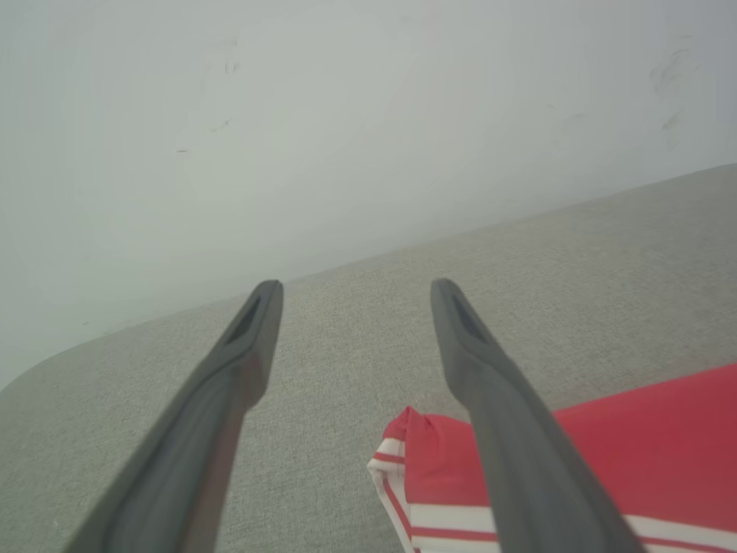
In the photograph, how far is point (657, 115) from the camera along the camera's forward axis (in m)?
0.672

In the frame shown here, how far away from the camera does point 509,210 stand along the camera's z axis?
702mm

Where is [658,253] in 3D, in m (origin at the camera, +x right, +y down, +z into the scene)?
(0.273, -0.021, 0.344)

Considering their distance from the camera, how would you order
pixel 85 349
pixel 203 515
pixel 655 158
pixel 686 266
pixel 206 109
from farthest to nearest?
pixel 655 158, pixel 206 109, pixel 85 349, pixel 686 266, pixel 203 515

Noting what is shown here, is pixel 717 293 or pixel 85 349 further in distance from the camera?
pixel 85 349

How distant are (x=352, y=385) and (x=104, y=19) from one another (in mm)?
556

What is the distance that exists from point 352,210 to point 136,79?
360 mm

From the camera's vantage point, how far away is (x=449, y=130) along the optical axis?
61.0 centimetres

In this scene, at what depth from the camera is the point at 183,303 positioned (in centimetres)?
66.5

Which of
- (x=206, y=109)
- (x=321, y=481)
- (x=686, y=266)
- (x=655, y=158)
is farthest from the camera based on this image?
(x=655, y=158)

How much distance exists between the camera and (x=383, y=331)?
331mm

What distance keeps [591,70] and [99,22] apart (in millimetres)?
740

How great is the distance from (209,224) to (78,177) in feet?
0.633

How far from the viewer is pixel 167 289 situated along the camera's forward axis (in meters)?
0.650

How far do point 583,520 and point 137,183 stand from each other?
65.7cm

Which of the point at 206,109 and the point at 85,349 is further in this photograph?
the point at 206,109

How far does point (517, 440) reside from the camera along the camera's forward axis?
6.2 cm

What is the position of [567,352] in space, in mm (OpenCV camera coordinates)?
(143, 54, 268)

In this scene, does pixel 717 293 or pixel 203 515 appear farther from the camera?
pixel 717 293

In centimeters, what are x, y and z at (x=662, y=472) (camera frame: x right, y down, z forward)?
(15.0, 10.0, 18.6)

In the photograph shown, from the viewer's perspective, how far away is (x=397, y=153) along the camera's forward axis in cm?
61.1

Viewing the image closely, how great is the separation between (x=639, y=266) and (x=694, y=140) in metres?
0.620

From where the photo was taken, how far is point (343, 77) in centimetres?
54.1
